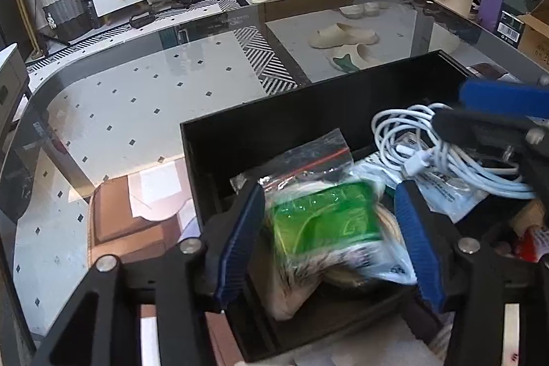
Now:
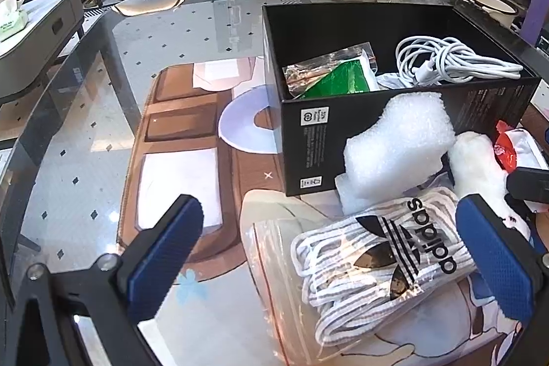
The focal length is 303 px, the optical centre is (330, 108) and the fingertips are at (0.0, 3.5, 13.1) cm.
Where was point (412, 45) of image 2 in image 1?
[391, 119]
